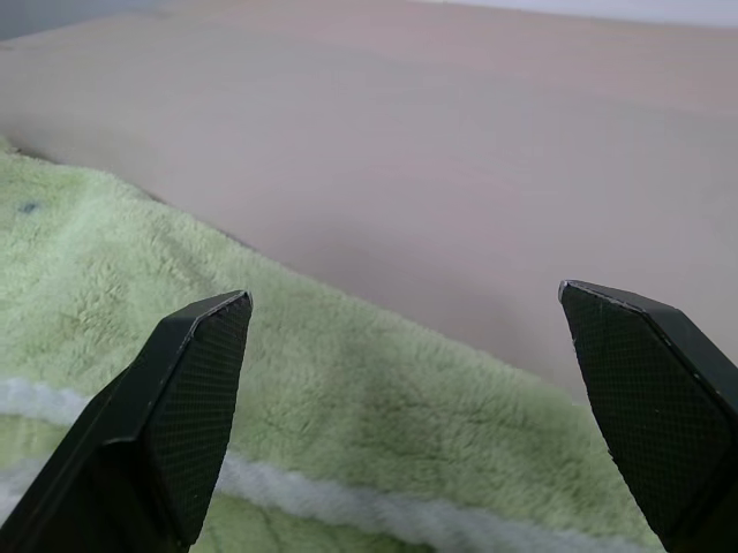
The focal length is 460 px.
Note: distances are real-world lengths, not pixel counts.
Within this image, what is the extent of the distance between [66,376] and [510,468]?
0.439 ft

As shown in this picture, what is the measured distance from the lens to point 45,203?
0.22 metres

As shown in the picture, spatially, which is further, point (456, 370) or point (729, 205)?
point (729, 205)

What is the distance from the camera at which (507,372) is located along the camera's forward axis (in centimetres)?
12.8

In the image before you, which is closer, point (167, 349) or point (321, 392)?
point (167, 349)

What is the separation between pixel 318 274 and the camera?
0.18 m

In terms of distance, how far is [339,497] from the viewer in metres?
0.11

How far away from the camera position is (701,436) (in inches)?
2.39

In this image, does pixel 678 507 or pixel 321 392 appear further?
pixel 321 392

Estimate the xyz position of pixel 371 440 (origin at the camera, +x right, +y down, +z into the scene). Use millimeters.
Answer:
(2, 43, 118)

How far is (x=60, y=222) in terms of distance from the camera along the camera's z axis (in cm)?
20.6

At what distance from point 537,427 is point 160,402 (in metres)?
0.09

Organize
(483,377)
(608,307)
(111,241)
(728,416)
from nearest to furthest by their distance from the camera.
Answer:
(728,416), (608,307), (483,377), (111,241)

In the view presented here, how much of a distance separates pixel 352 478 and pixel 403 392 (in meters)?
0.03

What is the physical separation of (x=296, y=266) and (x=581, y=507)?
126mm

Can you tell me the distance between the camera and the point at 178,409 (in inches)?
2.54

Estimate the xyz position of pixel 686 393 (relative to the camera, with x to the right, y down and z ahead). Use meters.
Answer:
(0.046, 0.017, 0.063)

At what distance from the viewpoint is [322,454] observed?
0.12m

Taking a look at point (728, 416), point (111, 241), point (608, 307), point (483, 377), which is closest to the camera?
point (728, 416)

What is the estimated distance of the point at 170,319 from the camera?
76mm

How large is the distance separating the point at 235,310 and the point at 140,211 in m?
0.13

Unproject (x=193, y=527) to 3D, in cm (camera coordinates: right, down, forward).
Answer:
(-2.6, 3.8, 6.8)
